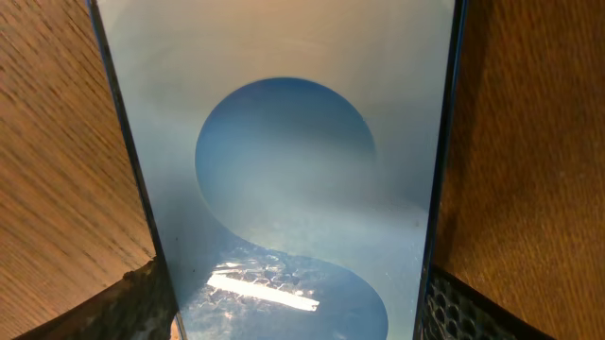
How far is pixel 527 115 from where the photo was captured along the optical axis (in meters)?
0.082

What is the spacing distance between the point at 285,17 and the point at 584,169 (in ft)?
0.306

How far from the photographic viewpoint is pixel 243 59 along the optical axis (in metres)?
0.069

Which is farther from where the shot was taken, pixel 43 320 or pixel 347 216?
pixel 43 320

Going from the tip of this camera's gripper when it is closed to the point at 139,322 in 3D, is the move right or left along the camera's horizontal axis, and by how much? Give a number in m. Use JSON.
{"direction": "left", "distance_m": 0.044}

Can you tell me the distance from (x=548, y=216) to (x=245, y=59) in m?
0.100

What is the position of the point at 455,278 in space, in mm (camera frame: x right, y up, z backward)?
(41, -29, -83)

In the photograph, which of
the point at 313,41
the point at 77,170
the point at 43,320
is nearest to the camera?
the point at 313,41

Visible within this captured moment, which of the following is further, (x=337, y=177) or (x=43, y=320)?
(x=43, y=320)

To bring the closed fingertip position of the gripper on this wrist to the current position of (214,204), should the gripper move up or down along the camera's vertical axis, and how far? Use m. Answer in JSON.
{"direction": "up", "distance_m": 0.025}

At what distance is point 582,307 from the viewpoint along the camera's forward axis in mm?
106

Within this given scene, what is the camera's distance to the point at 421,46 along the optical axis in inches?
2.66

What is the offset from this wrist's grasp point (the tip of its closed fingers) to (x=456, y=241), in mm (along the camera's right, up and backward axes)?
(49, 11, -1)

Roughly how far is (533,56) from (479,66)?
0.043 feet

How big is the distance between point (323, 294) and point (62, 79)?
93 millimetres

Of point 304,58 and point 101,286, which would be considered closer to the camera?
point 304,58

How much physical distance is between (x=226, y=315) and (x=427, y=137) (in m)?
0.079

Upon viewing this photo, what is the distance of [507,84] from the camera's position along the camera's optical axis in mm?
79

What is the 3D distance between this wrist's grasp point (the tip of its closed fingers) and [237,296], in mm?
19

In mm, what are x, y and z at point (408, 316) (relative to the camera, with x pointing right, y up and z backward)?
(33, -45, -95)

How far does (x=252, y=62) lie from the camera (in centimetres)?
6.9

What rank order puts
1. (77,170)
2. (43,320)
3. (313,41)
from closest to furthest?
(313,41) → (77,170) → (43,320)

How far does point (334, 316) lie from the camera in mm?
95

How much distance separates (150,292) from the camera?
0.289 feet

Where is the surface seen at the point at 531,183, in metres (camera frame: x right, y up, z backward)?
(0.067, -0.004, -0.089)

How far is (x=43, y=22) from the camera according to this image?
0.243ft
